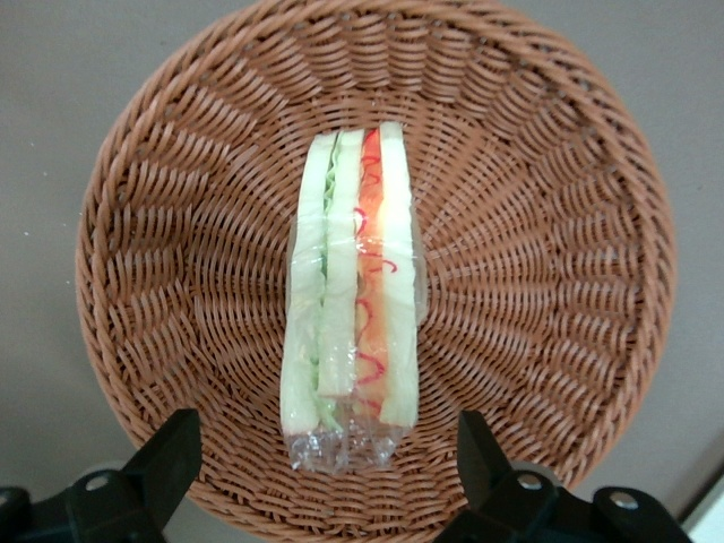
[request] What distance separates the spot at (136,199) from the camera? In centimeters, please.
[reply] The spot at (136,199) has a depth from the camera of 21.6 centimeters.
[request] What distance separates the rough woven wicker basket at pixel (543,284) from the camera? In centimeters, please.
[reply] The rough woven wicker basket at pixel (543,284) has a depth from the camera of 25.5 centimeters.
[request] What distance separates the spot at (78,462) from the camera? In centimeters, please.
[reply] The spot at (78,462) has a depth from the camera of 29.3 centimeters.
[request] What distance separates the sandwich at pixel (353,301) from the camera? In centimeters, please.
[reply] The sandwich at pixel (353,301) has a depth from the camera of 16.2 centimeters.
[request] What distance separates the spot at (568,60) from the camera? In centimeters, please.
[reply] The spot at (568,60) has a depth from the camera of 19.1 centimeters.
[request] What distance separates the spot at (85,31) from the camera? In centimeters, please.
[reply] The spot at (85,31) has a depth from the camera of 24.1 centimeters.
